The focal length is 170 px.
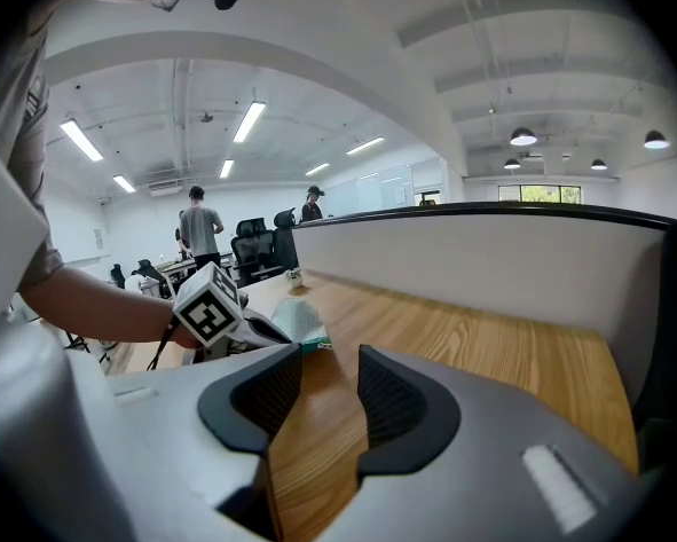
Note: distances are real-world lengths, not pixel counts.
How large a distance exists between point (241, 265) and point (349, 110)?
435.1 cm

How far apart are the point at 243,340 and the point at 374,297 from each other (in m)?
0.415

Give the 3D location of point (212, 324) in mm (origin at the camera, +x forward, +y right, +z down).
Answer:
(185, -159, 70)

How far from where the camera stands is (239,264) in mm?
1663

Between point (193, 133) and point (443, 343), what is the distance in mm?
5126

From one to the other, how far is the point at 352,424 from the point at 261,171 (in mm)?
6837

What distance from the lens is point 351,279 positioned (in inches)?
28.53

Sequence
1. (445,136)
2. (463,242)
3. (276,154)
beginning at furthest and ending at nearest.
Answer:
(276,154) → (445,136) → (463,242)

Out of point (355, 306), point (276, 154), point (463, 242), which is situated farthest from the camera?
point (276, 154)

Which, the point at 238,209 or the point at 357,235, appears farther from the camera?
the point at 238,209

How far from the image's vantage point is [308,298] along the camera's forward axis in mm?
603

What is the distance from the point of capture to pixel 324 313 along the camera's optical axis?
49.4cm

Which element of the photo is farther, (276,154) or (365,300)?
(276,154)

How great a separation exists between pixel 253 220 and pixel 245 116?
1.859m

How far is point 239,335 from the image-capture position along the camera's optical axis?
21.9 centimetres

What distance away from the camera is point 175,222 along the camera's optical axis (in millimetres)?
3828

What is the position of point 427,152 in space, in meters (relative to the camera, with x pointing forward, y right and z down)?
(3.986, 2.554, -3.294)

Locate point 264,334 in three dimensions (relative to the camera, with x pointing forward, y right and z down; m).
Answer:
(0.289, -0.134, 0.115)

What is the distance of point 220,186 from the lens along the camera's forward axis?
445.9 cm

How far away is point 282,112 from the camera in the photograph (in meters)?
2.874

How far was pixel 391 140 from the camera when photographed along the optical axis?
14.607 feet

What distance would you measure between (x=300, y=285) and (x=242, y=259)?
1.275 metres

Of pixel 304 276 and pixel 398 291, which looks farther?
pixel 304 276
